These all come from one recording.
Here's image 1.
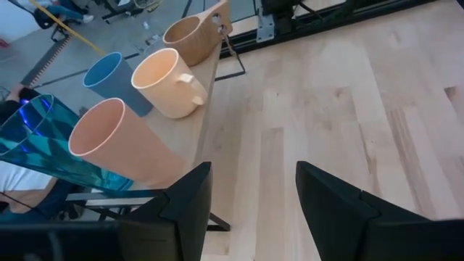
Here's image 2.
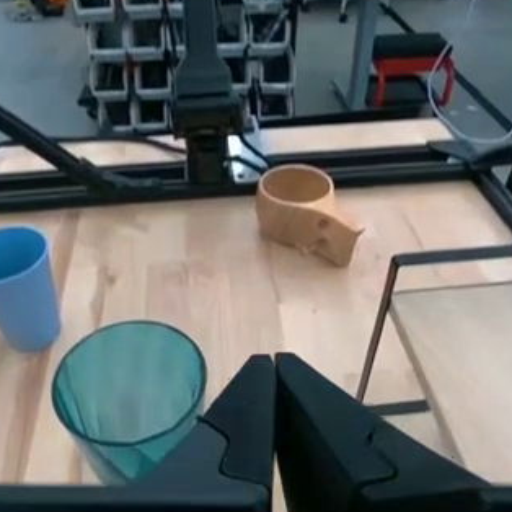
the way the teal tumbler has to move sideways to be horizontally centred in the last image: right.
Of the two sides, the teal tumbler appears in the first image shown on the left.
